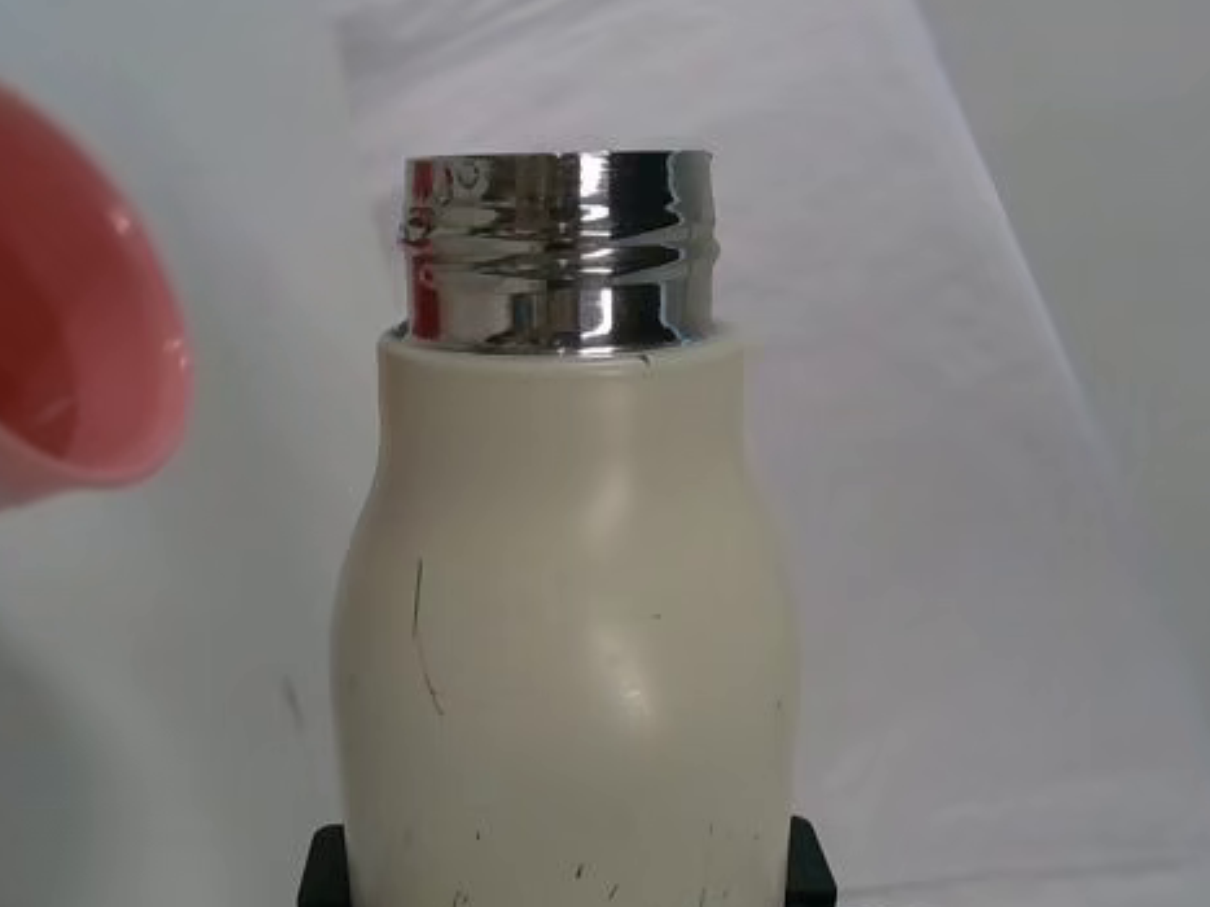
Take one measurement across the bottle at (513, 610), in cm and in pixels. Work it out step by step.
Actual size ≈ 6.0 cm
Endpoints: (335, 616), (788, 603)
Size in pixels = √((788 - 335)² + (616 - 603)²) = 453 px
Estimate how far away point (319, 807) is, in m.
0.32
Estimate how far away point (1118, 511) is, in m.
0.45
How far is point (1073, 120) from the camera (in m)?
0.70
